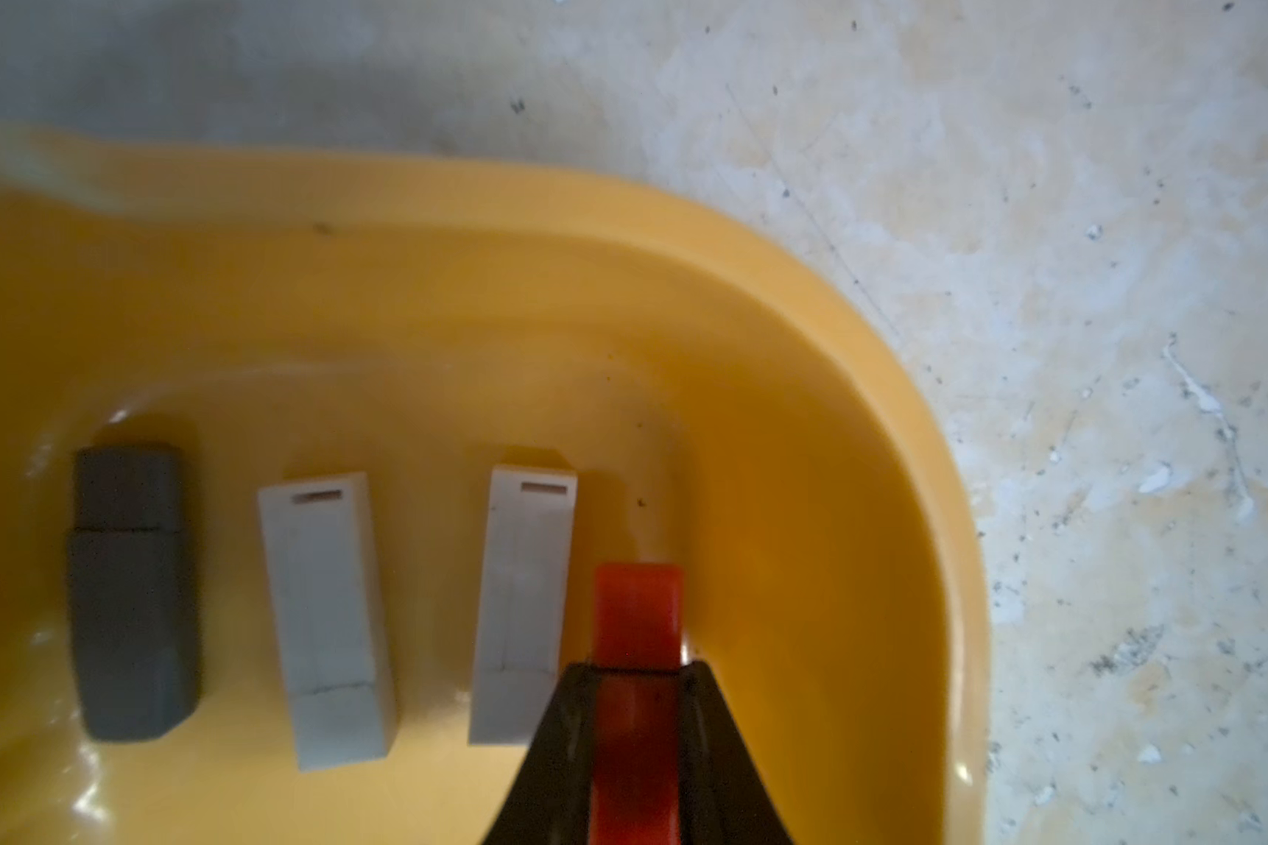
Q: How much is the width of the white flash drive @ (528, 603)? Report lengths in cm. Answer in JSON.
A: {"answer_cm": 1.8}
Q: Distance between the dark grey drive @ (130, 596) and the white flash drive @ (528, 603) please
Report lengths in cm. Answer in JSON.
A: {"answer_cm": 7.5}
